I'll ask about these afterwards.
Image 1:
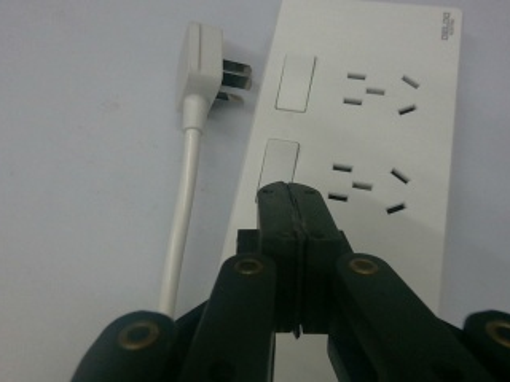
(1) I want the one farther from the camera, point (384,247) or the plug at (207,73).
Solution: plug at (207,73)
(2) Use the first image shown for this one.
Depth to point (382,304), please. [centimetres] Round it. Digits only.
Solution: 6
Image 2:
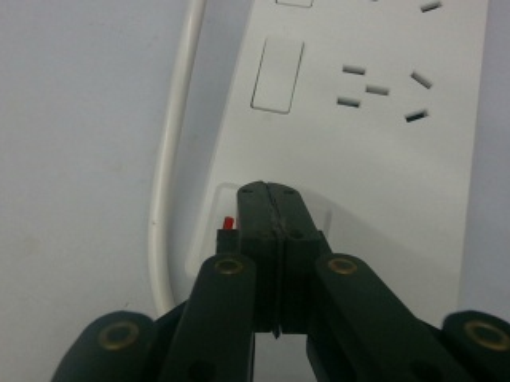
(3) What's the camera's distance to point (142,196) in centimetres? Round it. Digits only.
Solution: 14
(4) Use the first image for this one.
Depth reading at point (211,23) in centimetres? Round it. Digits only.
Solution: 20
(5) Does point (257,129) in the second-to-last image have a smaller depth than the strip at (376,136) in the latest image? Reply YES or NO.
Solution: NO
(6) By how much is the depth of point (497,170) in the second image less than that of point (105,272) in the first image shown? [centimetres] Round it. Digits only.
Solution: 3
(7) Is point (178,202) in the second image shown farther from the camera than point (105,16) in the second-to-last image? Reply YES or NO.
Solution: NO
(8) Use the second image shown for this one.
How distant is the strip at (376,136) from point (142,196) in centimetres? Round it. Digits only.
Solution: 9
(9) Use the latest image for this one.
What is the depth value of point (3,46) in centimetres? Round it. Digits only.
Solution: 16
